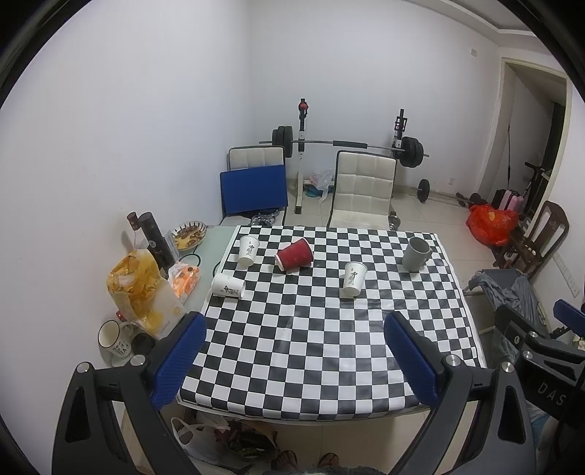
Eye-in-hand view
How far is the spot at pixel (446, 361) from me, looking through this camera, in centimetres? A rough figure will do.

7 centimetres

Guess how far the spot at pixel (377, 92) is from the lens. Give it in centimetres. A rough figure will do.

183 centimetres

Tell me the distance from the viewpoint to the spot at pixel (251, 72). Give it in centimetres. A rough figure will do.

169 centimetres

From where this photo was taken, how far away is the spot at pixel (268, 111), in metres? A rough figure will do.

2.07 metres

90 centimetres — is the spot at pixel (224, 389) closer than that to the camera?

Yes

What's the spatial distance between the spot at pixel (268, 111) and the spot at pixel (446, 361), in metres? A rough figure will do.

2.52 metres

